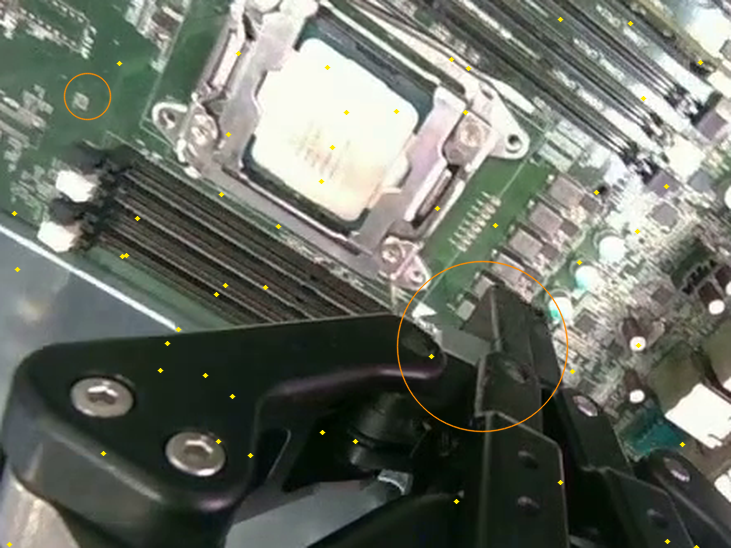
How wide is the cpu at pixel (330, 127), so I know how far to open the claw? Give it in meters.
~0.048m
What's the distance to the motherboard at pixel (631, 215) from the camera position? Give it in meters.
~0.216m
